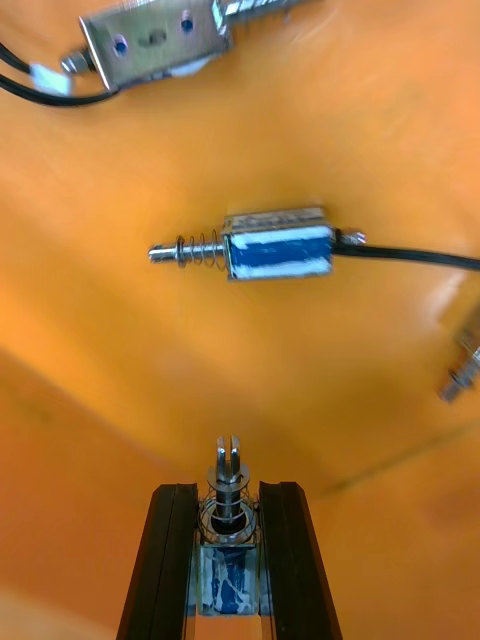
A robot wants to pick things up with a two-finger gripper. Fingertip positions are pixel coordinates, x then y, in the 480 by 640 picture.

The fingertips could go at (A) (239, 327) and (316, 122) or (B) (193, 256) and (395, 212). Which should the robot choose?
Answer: A

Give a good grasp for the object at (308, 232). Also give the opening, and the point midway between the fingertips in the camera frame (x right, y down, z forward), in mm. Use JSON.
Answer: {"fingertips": [[272, 171], [274, 297]], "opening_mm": 39, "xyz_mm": [13, -21, 117]}

